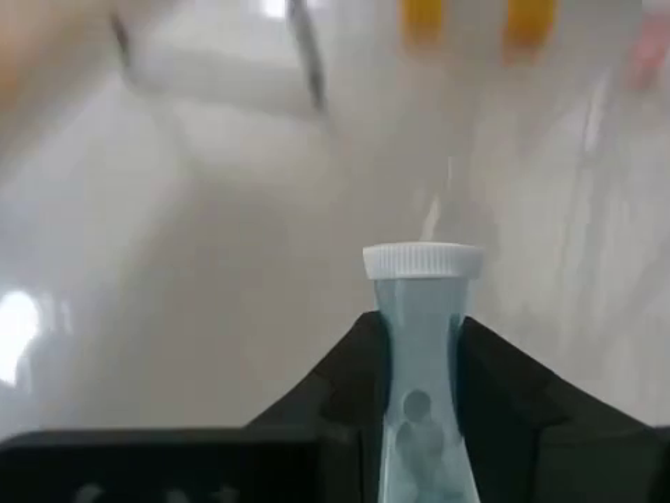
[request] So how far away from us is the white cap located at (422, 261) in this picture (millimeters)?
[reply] 95 millimeters
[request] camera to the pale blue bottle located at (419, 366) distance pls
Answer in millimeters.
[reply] 95 millimeters
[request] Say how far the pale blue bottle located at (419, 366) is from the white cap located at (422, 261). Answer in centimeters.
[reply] 2 centimeters
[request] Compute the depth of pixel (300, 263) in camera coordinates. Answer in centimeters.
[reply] 29 centimeters
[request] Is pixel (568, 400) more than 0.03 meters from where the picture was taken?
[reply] yep
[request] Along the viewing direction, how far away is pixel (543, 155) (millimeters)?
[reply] 293 millimeters
